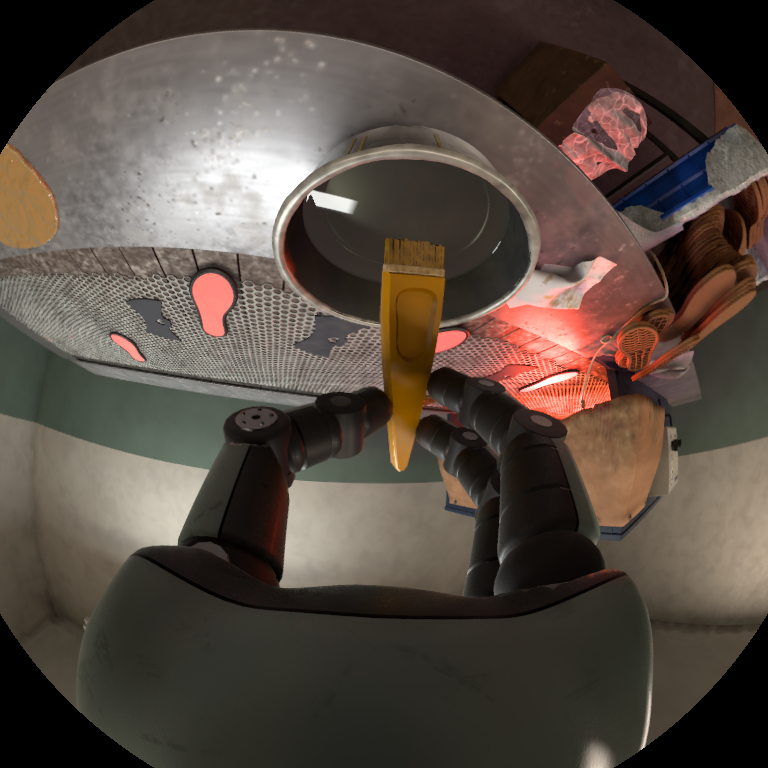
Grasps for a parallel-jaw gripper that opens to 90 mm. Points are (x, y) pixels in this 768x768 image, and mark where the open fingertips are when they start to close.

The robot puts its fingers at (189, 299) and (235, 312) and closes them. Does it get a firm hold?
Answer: Yes

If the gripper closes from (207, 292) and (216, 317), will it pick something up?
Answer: No

